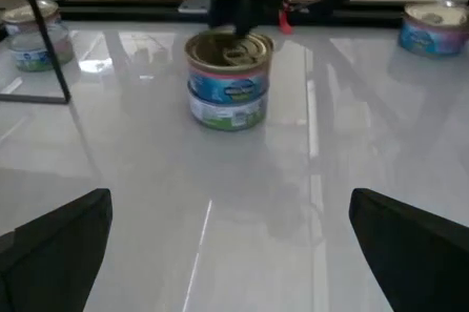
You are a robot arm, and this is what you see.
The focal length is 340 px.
Query: how much further forward from the gripper tips to the tin located at 232,118
[metres] A rough figure will do.
Result: 0.23 m
Query: Is the pointing axis of your fingers within 0.031 m of the tin located at 232,118? (Y/N)
Result: N
